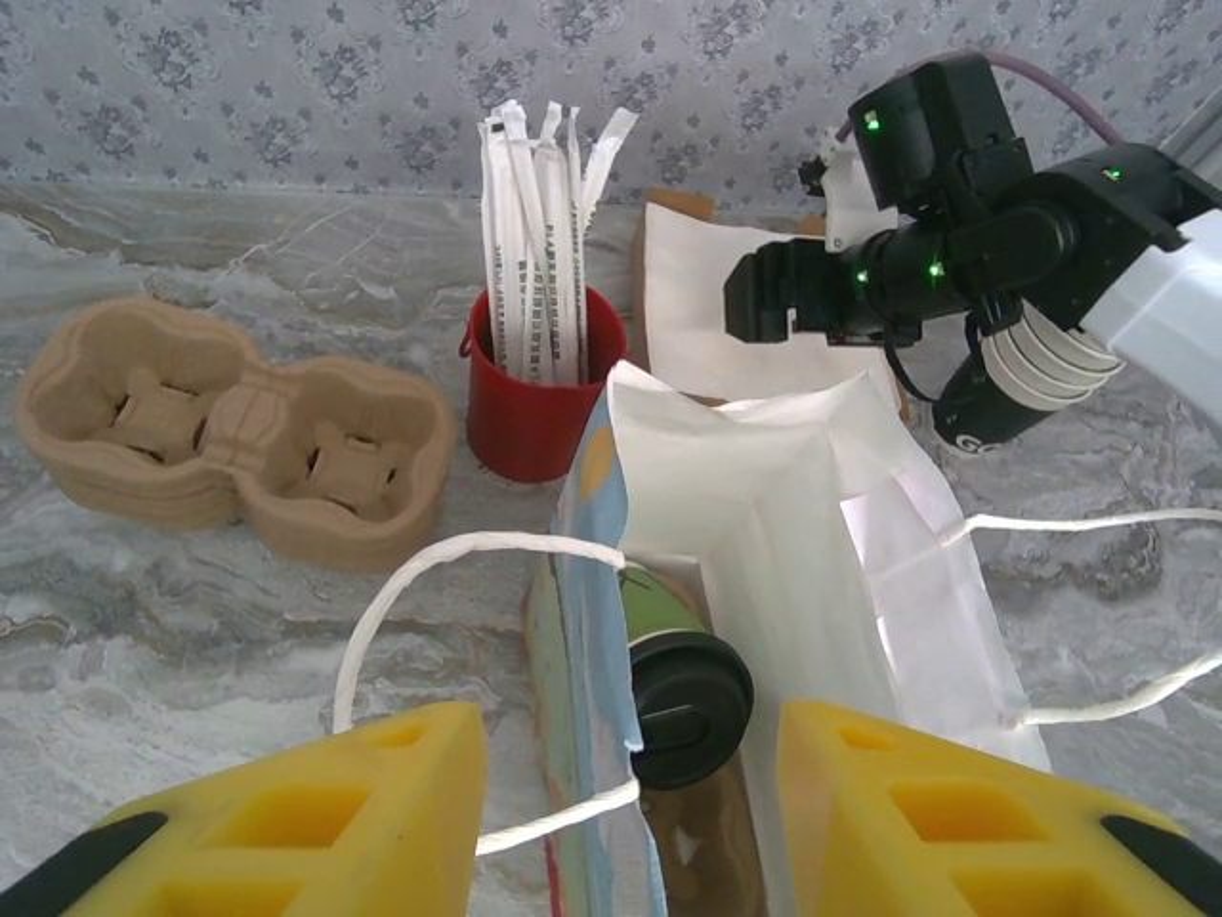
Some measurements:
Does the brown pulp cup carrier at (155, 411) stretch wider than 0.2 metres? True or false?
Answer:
False.
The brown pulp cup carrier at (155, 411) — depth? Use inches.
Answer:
Approximately 16.8 inches.
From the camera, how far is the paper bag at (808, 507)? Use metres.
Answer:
0.344 metres.
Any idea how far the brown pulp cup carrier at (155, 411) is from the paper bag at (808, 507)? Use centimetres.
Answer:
Roughly 36.6 centimetres.
